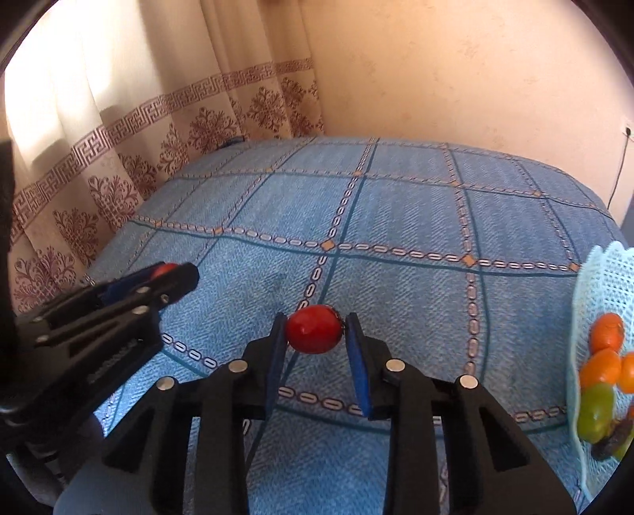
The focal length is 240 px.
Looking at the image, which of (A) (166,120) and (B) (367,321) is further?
(A) (166,120)

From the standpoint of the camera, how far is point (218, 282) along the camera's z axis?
0.207 meters

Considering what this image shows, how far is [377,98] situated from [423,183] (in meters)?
0.771

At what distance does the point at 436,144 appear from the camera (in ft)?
1.145

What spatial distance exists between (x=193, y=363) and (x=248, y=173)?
279 mm

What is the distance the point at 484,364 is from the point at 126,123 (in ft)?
2.022

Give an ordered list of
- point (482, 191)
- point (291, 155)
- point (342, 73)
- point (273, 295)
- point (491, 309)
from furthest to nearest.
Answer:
1. point (342, 73)
2. point (291, 155)
3. point (482, 191)
4. point (273, 295)
5. point (491, 309)

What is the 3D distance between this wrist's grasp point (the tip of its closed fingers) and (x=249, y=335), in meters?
0.068

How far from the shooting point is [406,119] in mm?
806

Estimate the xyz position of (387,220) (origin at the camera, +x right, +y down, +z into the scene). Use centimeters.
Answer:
(7.0, -3.8, 22.5)

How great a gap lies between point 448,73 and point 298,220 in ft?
2.909

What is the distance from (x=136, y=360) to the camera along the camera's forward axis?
65mm

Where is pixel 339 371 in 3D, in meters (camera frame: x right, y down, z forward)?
(0.015, 0.071, 0.142)

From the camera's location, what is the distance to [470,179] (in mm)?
258

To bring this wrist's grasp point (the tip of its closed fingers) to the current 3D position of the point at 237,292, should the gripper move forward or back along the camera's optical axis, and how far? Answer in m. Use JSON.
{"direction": "forward", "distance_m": 0.070}

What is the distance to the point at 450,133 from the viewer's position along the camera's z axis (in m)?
0.764

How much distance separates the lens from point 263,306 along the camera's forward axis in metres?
0.187

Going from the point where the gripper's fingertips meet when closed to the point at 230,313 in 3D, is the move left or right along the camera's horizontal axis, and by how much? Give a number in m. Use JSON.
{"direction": "left", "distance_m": 0.069}

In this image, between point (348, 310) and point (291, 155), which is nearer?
point (348, 310)

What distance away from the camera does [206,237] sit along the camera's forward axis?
0.843ft

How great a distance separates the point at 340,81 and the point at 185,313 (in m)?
1.001

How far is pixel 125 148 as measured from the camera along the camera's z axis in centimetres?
34.6

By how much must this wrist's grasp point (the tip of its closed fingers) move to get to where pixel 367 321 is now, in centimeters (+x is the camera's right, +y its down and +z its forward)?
(3.6, 0.7, 3.4)

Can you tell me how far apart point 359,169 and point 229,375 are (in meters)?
0.297

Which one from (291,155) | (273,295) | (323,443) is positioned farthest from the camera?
(291,155)

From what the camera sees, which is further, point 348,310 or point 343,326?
point 348,310

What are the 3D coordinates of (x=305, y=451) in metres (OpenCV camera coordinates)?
(-0.005, 0.111, 0.109)
